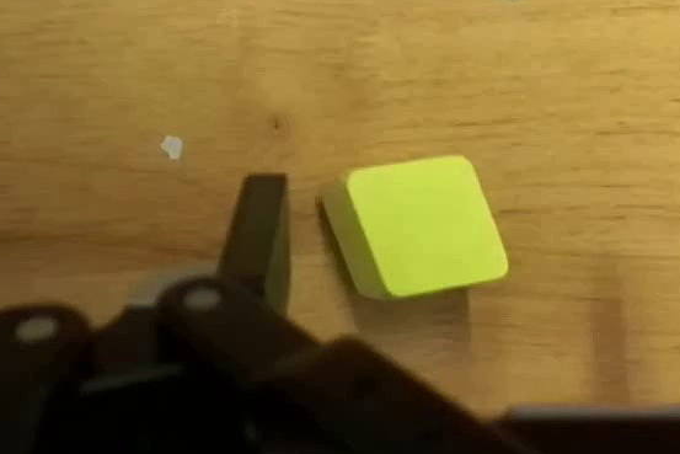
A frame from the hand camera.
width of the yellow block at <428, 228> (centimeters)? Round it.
It's about 4 centimeters across.
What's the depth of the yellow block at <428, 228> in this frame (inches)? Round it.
I'd say 8 inches.
